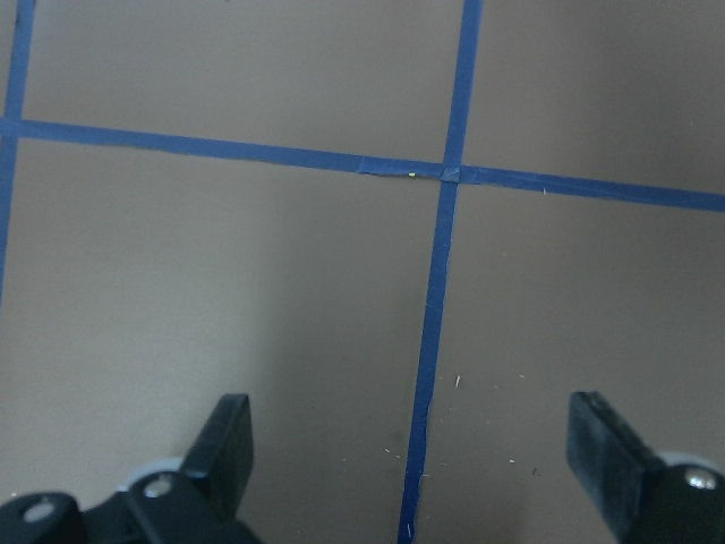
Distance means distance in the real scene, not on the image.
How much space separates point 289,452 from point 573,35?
0.277 metres

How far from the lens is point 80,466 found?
288 millimetres

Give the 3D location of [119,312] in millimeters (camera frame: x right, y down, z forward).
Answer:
(-138, 23, 289)

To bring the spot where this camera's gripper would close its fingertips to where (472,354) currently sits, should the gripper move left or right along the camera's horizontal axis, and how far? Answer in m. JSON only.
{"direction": "right", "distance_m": 0.044}

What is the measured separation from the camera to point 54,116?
289 mm

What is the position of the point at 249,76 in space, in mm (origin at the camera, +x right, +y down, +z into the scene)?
(-67, -106, 289)

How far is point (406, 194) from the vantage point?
290 millimetres

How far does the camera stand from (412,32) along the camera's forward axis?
290 mm

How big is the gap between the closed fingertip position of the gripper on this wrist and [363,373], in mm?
132

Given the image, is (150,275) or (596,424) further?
(150,275)

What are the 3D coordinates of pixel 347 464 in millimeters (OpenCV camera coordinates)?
(-13, 106, 289)

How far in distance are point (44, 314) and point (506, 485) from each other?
270 millimetres

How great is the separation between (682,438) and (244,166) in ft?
0.929

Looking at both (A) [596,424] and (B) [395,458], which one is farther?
(B) [395,458]

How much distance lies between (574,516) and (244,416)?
0.232 m

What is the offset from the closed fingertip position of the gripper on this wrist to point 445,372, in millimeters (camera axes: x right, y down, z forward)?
(29, 17, 131)

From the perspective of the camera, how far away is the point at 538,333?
290 mm

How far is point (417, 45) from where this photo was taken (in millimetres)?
290

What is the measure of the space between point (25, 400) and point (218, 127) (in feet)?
0.600

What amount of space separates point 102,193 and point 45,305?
0.069 m

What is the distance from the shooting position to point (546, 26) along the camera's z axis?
11.44 inches

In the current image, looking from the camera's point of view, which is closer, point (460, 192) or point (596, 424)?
point (596, 424)

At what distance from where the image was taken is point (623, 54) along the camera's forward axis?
0.954 ft

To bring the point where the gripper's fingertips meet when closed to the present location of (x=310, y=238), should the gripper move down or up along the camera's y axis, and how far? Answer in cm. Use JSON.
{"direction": "up", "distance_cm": 5.6}

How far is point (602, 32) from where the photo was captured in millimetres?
291
